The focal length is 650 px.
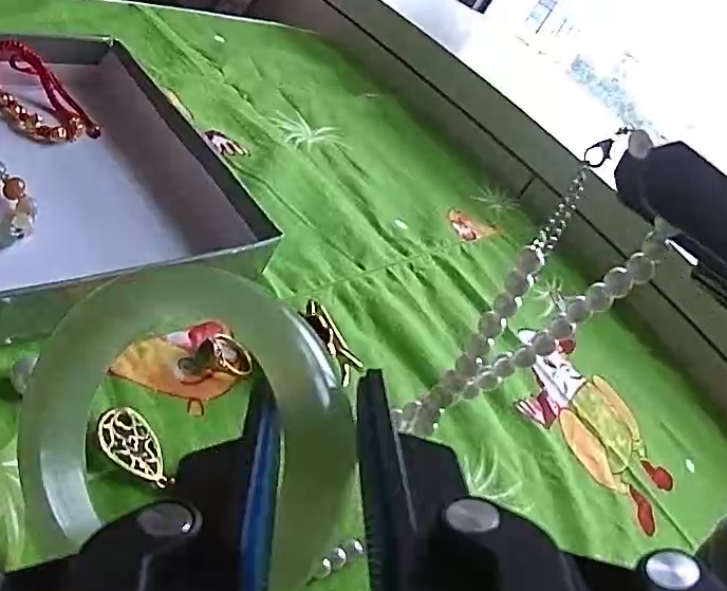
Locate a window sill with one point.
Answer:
[405, 24]

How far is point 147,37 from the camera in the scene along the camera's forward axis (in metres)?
0.430

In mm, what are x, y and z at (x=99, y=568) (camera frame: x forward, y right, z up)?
(68, -30, -33)

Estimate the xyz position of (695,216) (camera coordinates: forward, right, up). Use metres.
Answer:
(0.140, 0.080, 0.017)

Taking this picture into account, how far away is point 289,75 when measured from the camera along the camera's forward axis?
1.668ft

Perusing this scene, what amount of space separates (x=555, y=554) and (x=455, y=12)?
900mm

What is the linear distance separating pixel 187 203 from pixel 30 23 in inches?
7.56

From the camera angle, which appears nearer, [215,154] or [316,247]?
[215,154]

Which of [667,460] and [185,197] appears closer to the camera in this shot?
[185,197]

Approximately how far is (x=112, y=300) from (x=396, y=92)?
21.54 inches

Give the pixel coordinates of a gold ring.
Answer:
(221, 357)

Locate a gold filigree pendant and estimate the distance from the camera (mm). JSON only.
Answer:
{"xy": [133, 441], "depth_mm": 200}

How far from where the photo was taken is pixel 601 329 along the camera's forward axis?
0.484 m

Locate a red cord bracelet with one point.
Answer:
(36, 98)

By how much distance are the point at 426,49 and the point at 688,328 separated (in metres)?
0.365

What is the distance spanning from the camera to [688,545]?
0.332 m

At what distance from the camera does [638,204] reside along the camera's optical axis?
14.6 cm

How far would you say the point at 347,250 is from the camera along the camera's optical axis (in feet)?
1.183

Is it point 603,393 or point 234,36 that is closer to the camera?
point 603,393

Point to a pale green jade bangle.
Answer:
(67,375)

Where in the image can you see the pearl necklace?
(546, 343)

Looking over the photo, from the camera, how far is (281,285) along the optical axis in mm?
308

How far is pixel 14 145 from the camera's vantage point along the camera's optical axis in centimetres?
26.8
